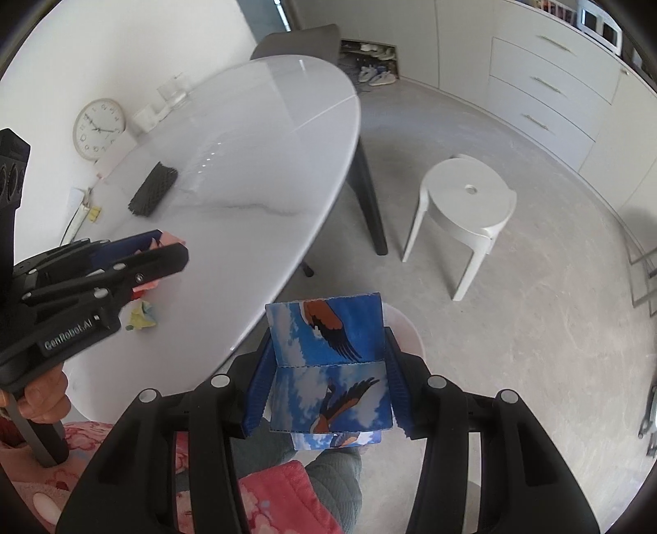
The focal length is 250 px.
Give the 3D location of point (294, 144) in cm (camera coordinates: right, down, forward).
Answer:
(-5.4, -20.2, 36.9)

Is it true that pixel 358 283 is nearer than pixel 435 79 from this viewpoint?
Yes

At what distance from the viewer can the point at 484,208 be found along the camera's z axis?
58.1 cm

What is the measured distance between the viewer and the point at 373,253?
107.9 centimetres

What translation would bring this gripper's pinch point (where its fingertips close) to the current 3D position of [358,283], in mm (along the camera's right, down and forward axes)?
(127, 17, 913)

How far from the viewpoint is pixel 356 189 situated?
2.371 feet

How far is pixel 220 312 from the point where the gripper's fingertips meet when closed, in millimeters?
199

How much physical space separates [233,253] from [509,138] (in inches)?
69.93

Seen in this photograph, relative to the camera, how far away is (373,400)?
0.286 feet

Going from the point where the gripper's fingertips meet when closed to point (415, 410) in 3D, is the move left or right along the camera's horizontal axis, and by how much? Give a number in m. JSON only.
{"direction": "right", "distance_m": 0.026}

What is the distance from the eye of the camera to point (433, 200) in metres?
0.628

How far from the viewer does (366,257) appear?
1081mm

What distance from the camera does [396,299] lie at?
0.979m

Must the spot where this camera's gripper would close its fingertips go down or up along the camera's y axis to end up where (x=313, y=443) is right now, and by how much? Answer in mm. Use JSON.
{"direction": "down", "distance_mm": 49}

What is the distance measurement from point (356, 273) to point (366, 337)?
97.0cm

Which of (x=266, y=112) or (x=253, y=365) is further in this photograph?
(x=266, y=112)

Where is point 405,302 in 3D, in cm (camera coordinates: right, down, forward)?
(30.6, 12.8, 96.4)

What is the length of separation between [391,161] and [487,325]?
0.967m

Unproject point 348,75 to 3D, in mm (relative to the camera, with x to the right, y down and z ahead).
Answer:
(187, -1747, 1774)

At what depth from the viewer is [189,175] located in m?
0.328

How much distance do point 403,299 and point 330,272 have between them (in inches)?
13.05

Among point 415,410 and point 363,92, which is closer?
point 415,410

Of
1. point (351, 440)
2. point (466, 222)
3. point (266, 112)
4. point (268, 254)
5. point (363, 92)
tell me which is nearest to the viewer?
point (351, 440)

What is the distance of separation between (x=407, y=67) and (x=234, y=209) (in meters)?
2.057

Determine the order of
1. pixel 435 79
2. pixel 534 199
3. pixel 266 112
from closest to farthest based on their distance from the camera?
1. pixel 266 112
2. pixel 534 199
3. pixel 435 79

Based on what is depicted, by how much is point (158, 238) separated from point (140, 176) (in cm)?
58.5

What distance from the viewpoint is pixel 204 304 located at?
291 millimetres
